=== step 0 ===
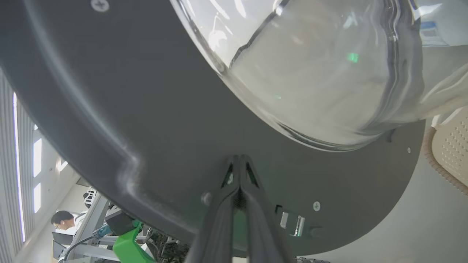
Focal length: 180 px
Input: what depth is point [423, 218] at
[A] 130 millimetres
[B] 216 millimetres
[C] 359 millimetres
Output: C
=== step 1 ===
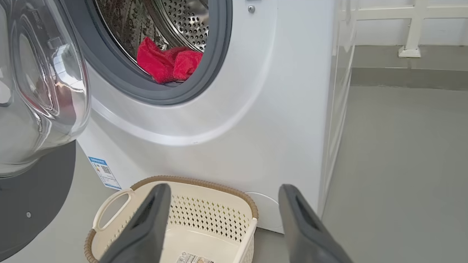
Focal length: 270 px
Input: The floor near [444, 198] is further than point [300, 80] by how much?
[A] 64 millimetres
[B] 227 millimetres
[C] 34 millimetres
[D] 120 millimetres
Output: B
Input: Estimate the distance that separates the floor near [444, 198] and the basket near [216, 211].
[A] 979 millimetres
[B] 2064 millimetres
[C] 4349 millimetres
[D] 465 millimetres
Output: D
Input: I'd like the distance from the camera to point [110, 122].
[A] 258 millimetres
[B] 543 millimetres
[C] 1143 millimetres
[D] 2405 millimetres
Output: B
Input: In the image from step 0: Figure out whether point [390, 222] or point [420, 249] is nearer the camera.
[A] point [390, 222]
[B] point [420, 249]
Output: B
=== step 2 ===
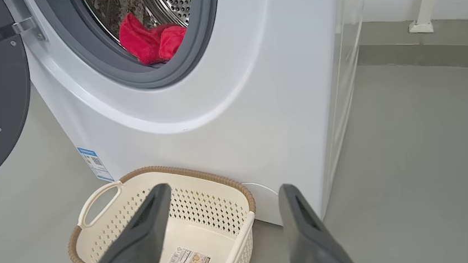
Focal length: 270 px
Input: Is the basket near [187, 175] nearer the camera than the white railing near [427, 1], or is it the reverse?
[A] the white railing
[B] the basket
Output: B
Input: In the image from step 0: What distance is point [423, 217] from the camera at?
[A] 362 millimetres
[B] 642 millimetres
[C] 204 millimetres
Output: A
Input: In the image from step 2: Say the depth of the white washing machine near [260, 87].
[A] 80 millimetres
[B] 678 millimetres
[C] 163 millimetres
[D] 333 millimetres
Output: D
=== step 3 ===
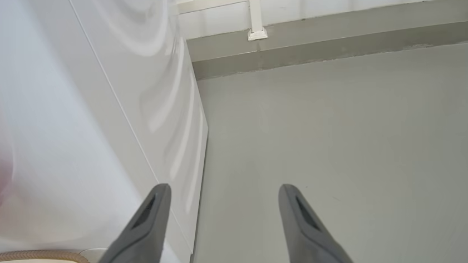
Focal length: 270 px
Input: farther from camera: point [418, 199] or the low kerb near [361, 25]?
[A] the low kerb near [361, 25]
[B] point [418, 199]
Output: A
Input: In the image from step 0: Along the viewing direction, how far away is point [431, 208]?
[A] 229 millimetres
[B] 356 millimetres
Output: B
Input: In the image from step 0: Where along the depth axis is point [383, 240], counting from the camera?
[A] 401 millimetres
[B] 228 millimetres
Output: A
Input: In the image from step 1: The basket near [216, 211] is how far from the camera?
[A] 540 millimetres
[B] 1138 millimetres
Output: A
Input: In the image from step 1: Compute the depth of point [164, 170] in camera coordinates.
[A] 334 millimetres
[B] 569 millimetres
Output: B
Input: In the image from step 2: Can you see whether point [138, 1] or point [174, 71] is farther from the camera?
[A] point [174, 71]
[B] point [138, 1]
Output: B
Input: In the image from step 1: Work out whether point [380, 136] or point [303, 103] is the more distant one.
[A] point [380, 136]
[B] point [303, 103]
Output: A
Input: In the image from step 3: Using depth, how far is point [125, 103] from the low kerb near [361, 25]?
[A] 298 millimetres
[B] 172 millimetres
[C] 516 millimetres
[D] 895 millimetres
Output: D
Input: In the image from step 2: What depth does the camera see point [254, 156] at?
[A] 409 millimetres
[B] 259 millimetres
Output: A
